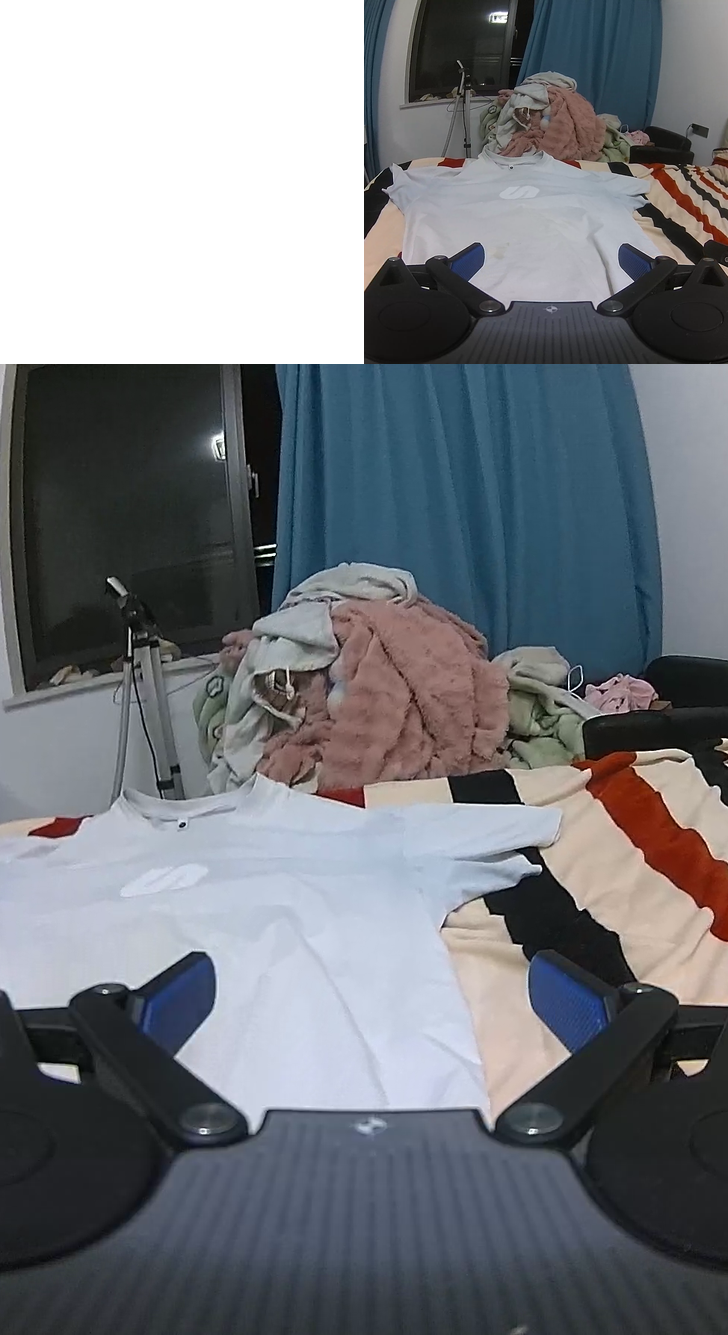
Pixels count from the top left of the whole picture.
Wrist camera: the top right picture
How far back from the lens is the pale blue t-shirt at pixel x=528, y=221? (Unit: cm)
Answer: 42.6 centimeters
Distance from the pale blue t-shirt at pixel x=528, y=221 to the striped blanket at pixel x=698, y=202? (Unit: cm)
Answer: 63.0 centimeters
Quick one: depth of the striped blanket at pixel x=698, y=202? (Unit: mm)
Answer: 619 millimeters
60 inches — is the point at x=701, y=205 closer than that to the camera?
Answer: yes
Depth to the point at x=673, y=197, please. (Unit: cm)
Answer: 63.7 centimeters
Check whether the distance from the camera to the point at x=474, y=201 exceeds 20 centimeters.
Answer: yes
